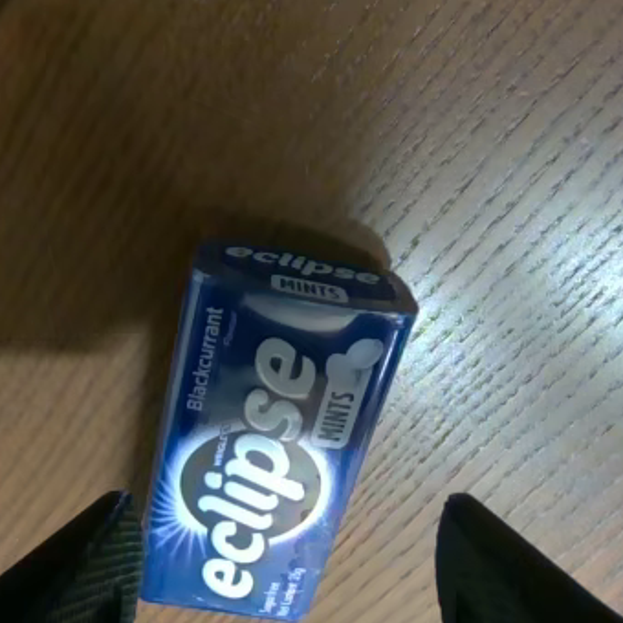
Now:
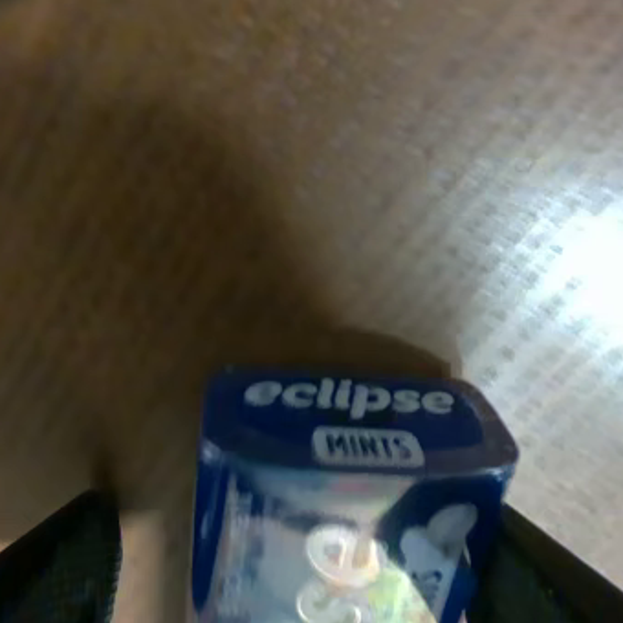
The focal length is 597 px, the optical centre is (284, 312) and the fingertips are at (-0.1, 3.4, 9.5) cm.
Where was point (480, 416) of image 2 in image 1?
[397, 289]
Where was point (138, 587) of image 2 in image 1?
[118, 411]
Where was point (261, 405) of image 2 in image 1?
[237, 256]
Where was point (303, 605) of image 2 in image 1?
[250, 408]
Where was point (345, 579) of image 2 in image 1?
[283, 389]
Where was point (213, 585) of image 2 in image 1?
[186, 381]
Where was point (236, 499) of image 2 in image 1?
[211, 313]
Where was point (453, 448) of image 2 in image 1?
[371, 299]
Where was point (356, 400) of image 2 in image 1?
[307, 266]
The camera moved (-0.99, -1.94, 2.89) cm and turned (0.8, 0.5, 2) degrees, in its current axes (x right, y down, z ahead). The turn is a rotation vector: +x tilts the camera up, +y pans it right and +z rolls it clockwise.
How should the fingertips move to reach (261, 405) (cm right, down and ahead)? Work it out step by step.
In image 1: (237, 256)
Lens distortion: small
With the camera's turn undone = (237, 256) rotated by (-0.8, -0.5, -2) degrees = (230, 266)
Parallax in y = 266 − 405 = -139 px
Pixels from centre = 266 − 312 = -46 px
Depth = (focal length × move down − pixels from centre × move ahead) / parallax = (597 × (-1.94) − (-46) × 2.89) / (-139) = (-1158.18 − (-132.94)) / (-139) = -1025.24 / (-139) = 7.4 cm
Right of the camera = (x − centre x) × depth / focal length = (261 − 284) × 7.4 / 597 = -0.3 cm
Down from the camera = (y − centre y) × depth / focal length = (405 − 312) × 7.4 / 597 = 1.2 cm
From the fingertips = (right, down, depth) − fingertips = (-0.3, 1.2, 7.4) − (-0.1, 3.4, 9.5) = (-0.2, -2.2, -2.1) cm
If I closed now, would that point be between the fingertips? no
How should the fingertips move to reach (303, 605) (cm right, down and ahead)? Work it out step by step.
In image 1: (250, 408)
Lens distortion: small
With the camera's turn undone = (250, 408) rotated by (-0.8, -0.5, -2) degrees = (248, 418)
Parallax in y = 418 − 605 = -187 px
Pixels from centre = 418 − 312 = 106 px
Depth = (focal length × move down − pixels from centre × move ahead) / parallax = (597 × (-1.94) − 106 × 2.89) / (-187) = (-1158.18 − 306.34) / (-187) = -1464.52 / (-187) = 7.8 cm
Right of the camera = (x − centre x) × depth / focal length = (303 − 284) × 7.8 / 597 = 0.2 cm
Down from the camera = (y − centre y) × depth / focal length = (605 − 312) × 7.8 / 597 = 3.8 cm
From the fingertips = (right, down, depth) − fingertips = (0.2, 3.8, 7.8) − (-0.1, 3.4, 9.5) = (0.3, 0.4, -1.7) cm
If I closed now, would that point be between the fingertips? yes
